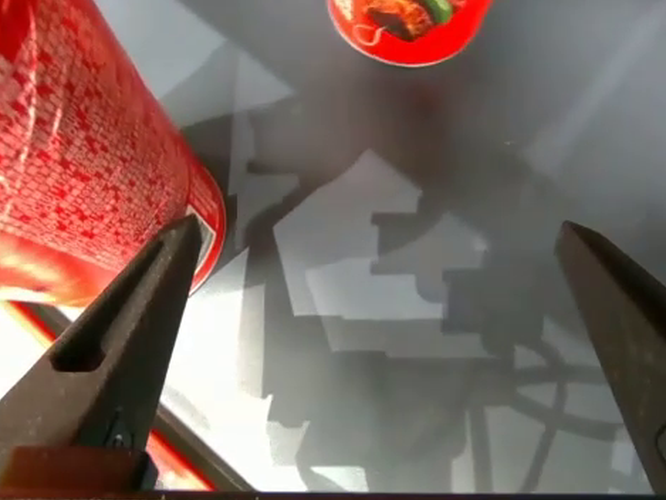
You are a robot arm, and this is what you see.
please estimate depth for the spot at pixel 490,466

From where the picture was taken, the spot at pixel 490,466 is about 0.175 metres away.

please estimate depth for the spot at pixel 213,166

From where the picture was taken, the spot at pixel 213,166 is about 0.201 metres away.

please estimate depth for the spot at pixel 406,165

From where the picture was taken, the spot at pixel 406,165 is about 0.203 metres away.

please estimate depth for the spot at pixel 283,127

From where the picture was taken, the spot at pixel 283,127 is about 0.206 metres away.

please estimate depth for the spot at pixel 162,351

From where the picture was taken, the spot at pixel 162,351 is about 0.099 metres away.

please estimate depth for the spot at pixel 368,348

From where the picture was taken, the spot at pixel 368,348 is about 0.184 metres away.

